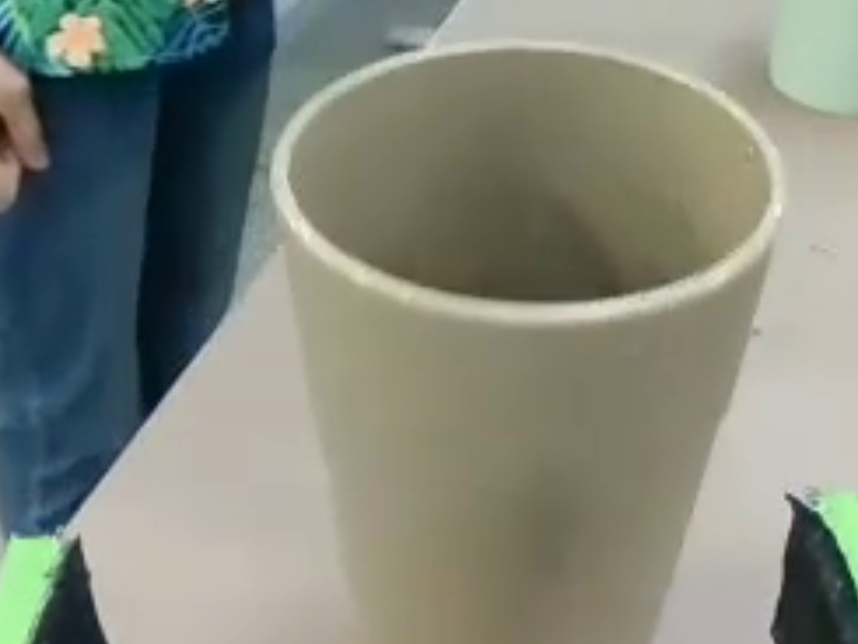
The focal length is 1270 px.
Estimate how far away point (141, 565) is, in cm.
33.9
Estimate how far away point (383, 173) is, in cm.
23.9
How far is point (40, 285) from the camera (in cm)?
84.6
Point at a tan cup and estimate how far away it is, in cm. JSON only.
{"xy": [527, 225], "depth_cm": 25.6}
